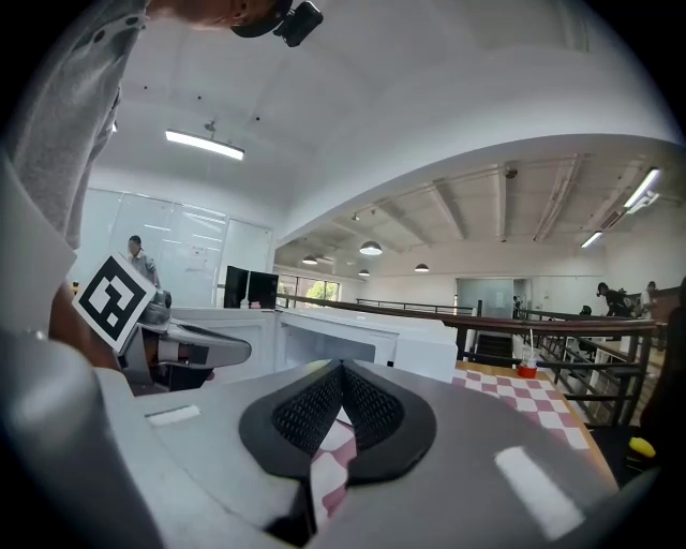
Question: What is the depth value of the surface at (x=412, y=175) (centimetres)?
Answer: 125.4 centimetres.

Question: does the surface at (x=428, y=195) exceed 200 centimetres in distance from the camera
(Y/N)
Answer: Y.

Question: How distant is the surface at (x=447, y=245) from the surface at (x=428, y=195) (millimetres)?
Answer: 2125 millimetres.

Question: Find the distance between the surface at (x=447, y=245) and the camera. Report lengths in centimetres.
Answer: 473.3 centimetres.

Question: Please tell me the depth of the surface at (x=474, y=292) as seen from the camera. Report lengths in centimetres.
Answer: 428.2 centimetres.

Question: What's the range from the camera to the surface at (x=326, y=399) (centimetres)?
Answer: 8.5 centimetres.

